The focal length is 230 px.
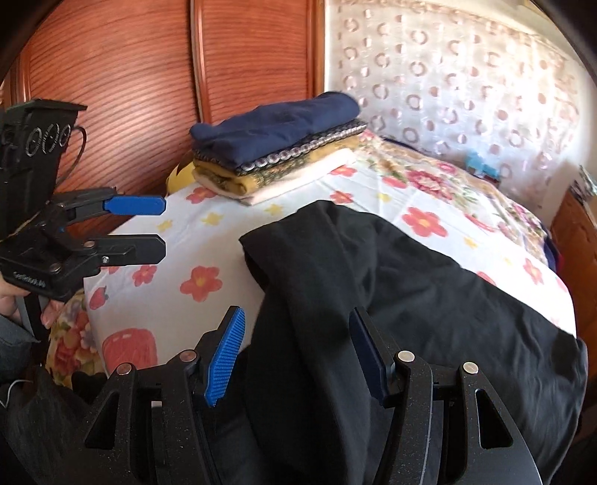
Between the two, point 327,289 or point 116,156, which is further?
point 116,156

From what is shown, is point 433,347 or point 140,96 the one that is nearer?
point 433,347

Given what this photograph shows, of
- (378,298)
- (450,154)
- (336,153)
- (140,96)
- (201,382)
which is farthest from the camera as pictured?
(450,154)

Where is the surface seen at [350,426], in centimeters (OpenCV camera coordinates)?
(2.4, 7.4, 8.2)

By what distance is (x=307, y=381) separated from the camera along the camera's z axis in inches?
4.00

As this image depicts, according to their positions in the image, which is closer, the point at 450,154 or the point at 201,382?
the point at 201,382

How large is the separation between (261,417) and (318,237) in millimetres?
118

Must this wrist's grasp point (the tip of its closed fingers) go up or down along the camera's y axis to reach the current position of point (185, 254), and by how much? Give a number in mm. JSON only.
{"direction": "up", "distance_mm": 39}

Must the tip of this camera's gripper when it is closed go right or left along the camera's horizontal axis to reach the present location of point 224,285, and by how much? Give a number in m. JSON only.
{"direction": "left", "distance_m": 0.053}

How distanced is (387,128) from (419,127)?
0.302 meters

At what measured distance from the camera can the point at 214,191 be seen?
0.265 metres

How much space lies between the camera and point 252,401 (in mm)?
101

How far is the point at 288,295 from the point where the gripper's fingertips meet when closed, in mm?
17

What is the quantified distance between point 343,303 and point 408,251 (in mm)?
97

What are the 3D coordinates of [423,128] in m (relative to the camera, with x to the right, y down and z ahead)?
(1.043, -1.065, 1.516)

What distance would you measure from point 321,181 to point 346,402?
25.1 centimetres

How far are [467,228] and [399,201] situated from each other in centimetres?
9.1

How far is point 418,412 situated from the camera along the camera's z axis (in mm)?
47

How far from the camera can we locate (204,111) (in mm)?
669

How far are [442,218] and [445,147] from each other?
184.1cm

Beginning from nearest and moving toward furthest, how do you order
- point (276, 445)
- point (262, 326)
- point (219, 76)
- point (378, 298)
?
point (276, 445)
point (262, 326)
point (378, 298)
point (219, 76)

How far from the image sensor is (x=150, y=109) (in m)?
0.523

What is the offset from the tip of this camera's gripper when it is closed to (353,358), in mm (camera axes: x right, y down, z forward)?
(26, 13, -24)

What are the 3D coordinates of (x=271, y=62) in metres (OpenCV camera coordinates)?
(-0.110, -0.861, 0.768)

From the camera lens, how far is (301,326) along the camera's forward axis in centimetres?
11.3

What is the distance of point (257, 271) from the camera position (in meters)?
0.171

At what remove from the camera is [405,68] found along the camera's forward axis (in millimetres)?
1276
